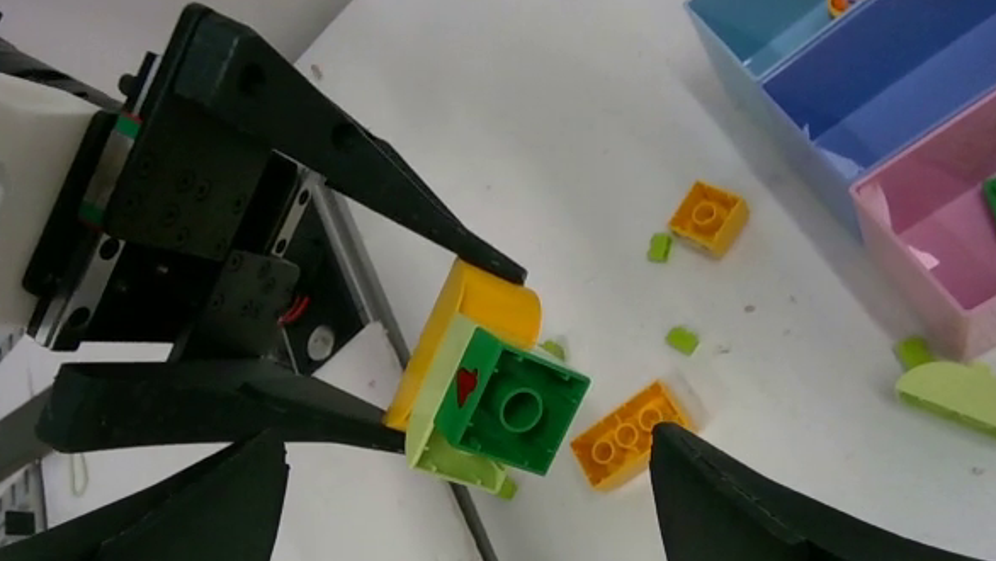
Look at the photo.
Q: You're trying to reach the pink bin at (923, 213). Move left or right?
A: Right.
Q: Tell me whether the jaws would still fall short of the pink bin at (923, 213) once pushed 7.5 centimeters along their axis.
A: Yes.
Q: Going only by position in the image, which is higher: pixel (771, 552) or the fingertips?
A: The fingertips.
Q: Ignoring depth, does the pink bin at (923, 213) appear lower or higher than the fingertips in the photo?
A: Higher.
